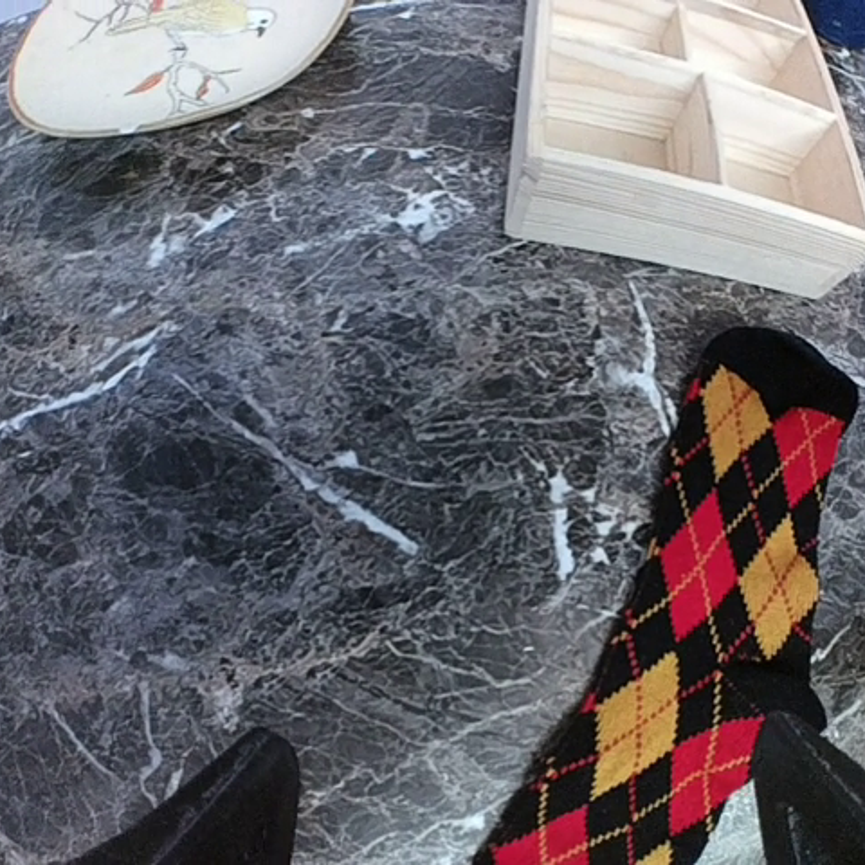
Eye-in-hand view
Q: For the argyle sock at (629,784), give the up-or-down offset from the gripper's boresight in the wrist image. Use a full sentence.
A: In the gripper frame, the vertical correction needed to align with the argyle sock at (629,784) is 0.108 m down.
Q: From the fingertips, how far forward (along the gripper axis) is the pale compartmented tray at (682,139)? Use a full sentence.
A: The approach depth from the fingertips to the pale compartmented tray at (682,139) is about 0.235 m.
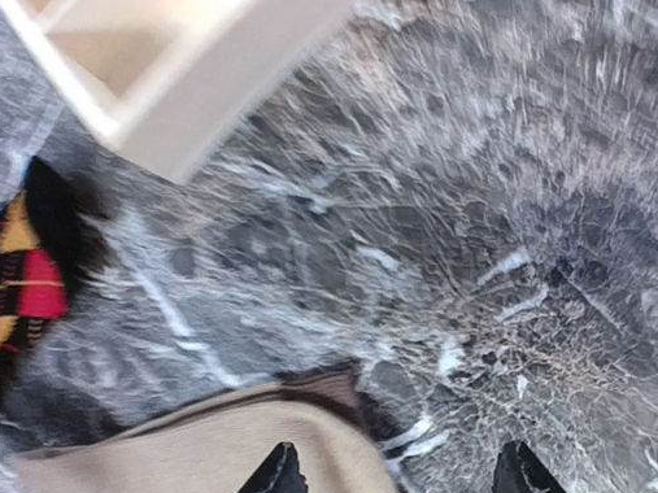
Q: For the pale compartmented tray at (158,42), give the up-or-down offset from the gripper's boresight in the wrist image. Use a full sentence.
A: In the gripper frame, the vertical correction needed to align with the pale compartmented tray is 0.106 m up.
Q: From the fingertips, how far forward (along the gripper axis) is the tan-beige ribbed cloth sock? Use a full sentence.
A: The approach depth from the fingertips to the tan-beige ribbed cloth sock is about 0.031 m.
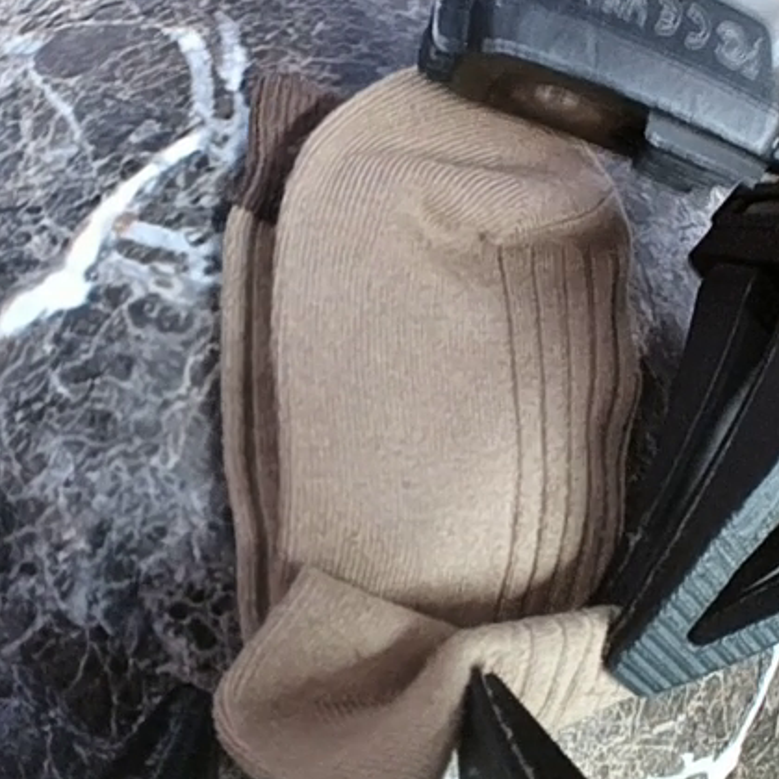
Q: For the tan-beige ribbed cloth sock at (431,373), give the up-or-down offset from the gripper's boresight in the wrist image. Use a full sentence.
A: In the gripper frame, the vertical correction needed to align with the tan-beige ribbed cloth sock at (431,373) is 0.042 m up.
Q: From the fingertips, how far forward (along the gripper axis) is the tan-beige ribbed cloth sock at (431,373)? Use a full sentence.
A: The approach depth from the fingertips to the tan-beige ribbed cloth sock at (431,373) is about 0.038 m.
